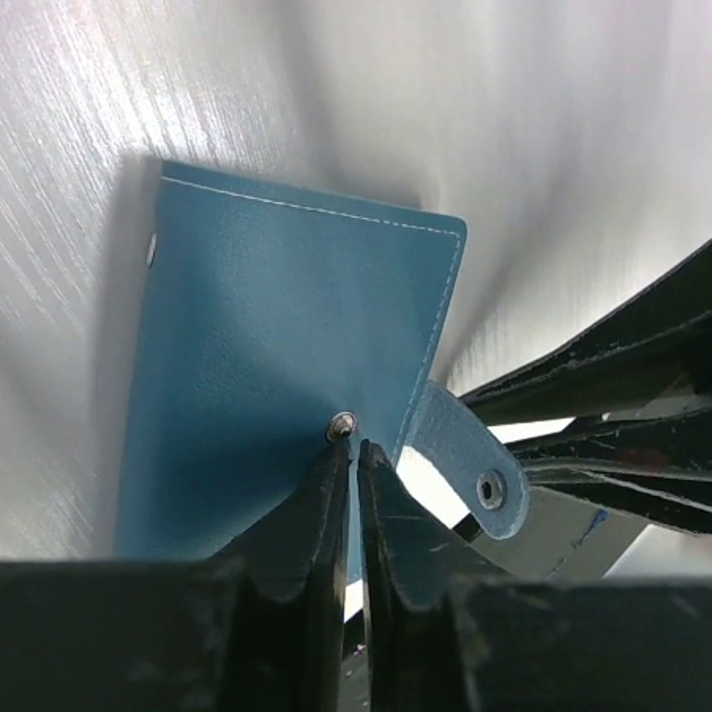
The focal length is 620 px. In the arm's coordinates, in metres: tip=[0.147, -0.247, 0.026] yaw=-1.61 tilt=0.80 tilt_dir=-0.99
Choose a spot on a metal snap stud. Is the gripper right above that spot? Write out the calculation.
Metal snap stud: pixel (340, 423)
Going straight down, the gripper lands at: (309, 431)
Gap right in the picture ~ 0.000 m
Gap up in the picture ~ 0.009 m
Picture right, in the arm's axes = (cos(yaw), sin(yaw)) = (cos(-1.61), sin(-1.61)) = (-0.039, -0.999)
Picture up, in the arm's axes = (-sin(yaw), cos(yaw)) = (0.999, -0.039)
Move = gap right * picture right + gap up * picture up = 0.000 * (-0.039, -0.999) + 0.009 * (0.999, -0.039) = (0.009, 0.000) m
Target = tip + move = (0.147, -0.247) + (0.009, 0.000) = (0.156, -0.247) m
Length of the move = sqrt(0.009**2 + 0.000**2) = 0.009 m
Lined up (within 0.02 m)? 0.009 < 0.02, so yes
